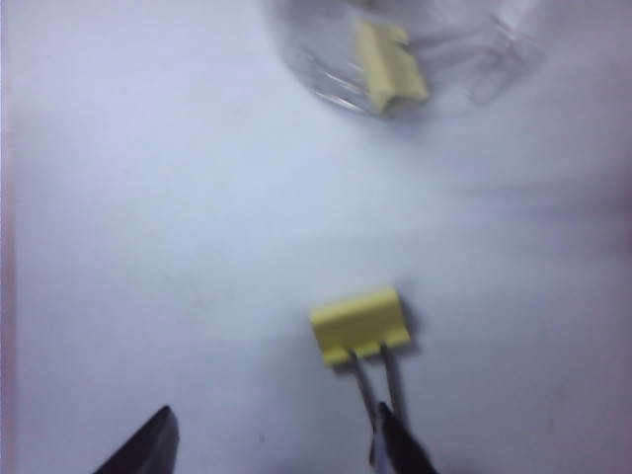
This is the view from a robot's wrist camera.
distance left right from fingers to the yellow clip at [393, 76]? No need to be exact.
right by 3cm
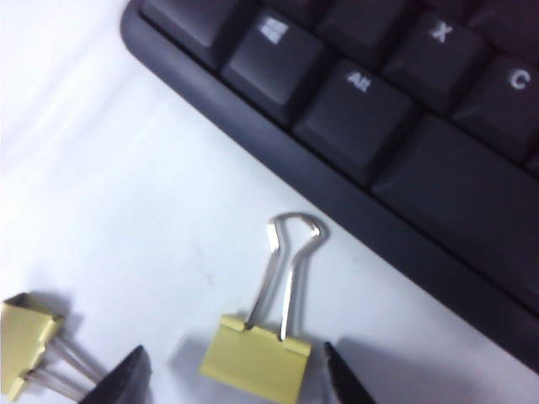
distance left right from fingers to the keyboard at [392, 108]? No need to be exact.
right by 3cm
